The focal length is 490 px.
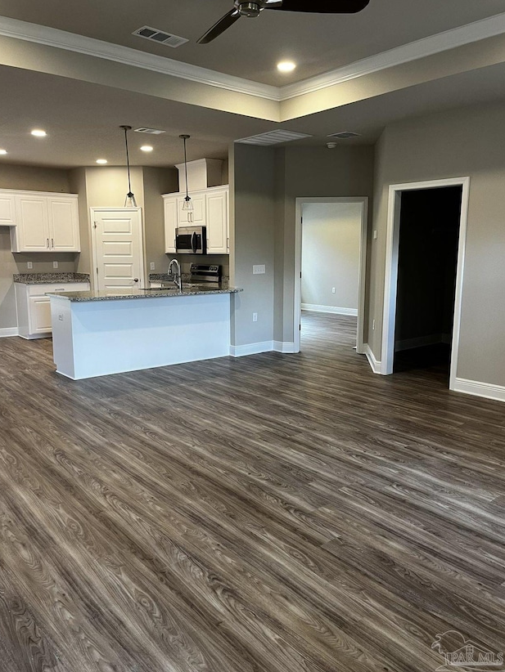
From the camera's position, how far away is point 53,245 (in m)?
8.20

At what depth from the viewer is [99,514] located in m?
2.73

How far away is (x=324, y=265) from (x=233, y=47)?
7.48m

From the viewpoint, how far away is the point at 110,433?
393cm

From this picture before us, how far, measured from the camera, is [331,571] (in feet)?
7.41

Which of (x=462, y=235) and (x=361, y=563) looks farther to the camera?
(x=462, y=235)

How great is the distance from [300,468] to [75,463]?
154 cm

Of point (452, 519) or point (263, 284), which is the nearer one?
point (452, 519)

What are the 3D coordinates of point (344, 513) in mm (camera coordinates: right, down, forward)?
(513, 997, 2753)

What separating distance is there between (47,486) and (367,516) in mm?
1945

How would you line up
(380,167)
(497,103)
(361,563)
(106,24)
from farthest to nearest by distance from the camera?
1. (380,167)
2. (497,103)
3. (106,24)
4. (361,563)

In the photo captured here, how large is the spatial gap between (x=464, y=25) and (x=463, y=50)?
161mm

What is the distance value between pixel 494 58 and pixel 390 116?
1.45 meters

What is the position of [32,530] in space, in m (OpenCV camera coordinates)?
(-1.16, 1.02, 2.58)

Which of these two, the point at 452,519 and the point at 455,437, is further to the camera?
the point at 455,437

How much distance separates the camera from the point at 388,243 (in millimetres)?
5409

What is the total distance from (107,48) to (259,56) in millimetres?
1259

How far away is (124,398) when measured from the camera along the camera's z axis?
483cm

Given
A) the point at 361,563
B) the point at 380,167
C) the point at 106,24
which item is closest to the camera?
the point at 361,563

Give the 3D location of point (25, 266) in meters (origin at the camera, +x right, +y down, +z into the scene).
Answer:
(-3.82, -1.17, 8.24)

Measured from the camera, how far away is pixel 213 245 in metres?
7.19

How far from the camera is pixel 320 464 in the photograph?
337 cm

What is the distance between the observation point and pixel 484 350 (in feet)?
15.7
